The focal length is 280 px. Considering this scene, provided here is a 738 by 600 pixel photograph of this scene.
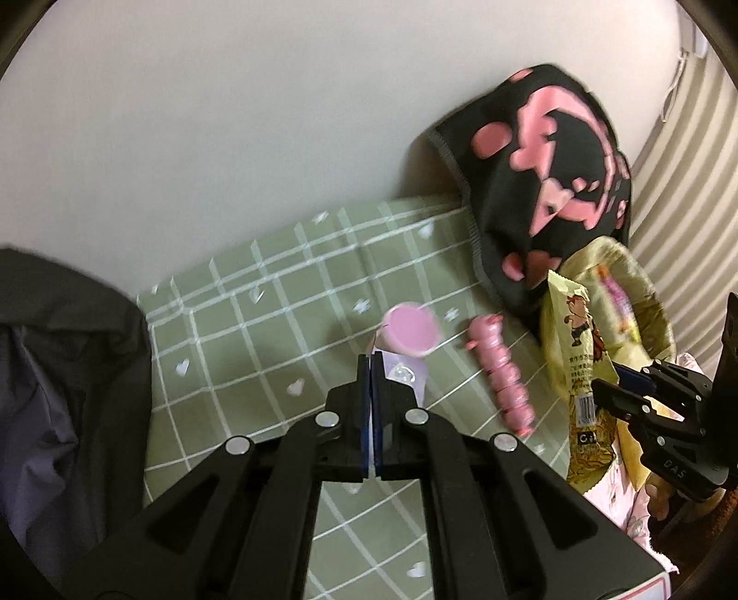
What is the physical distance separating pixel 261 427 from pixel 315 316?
4.55 inches

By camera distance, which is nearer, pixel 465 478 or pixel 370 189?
pixel 465 478

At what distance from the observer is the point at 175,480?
147 millimetres

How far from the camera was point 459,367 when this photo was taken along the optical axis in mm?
284

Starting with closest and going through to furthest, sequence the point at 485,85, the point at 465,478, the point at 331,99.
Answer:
1. the point at 465,478
2. the point at 331,99
3. the point at 485,85

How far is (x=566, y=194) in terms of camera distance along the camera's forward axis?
0.291 meters

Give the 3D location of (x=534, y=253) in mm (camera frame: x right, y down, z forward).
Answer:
(262, -65, 381)

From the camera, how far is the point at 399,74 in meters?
0.195

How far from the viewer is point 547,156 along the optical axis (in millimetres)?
255

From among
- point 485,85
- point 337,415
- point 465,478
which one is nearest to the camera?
point 465,478

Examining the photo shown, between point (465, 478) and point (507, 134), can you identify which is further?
point (507, 134)

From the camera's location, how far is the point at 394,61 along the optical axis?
182mm

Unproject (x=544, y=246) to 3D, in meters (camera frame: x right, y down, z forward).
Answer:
(0.275, -0.075, 0.369)

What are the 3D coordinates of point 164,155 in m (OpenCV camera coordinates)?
(-0.148, -0.103, 0.149)

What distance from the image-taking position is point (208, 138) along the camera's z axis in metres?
0.163

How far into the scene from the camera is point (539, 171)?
25.8 centimetres

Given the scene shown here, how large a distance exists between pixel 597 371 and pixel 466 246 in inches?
7.72

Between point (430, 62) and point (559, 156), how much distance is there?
0.671 feet

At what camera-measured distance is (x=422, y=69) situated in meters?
0.199

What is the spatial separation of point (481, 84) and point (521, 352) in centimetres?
32.9

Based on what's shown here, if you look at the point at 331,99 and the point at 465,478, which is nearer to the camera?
the point at 465,478

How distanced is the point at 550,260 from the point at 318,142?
1.257 ft

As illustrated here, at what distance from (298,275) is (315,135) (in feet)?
0.435
